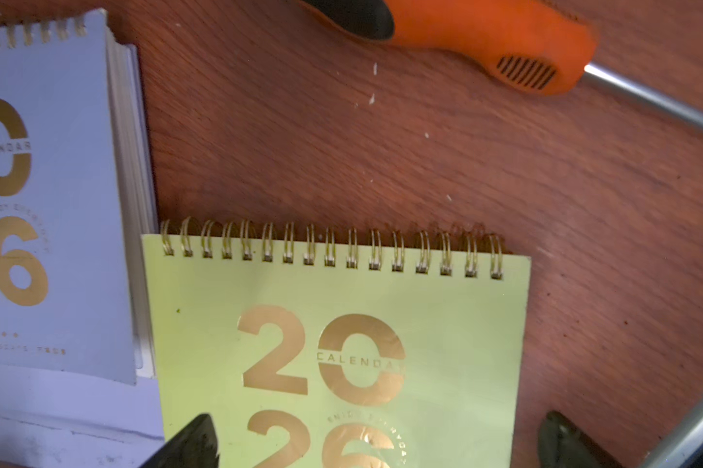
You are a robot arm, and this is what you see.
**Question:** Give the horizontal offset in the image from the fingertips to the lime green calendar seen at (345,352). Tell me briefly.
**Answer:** Approximately 0.6 inches left.

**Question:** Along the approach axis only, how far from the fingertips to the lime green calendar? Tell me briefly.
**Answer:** Roughly 1.2 inches.

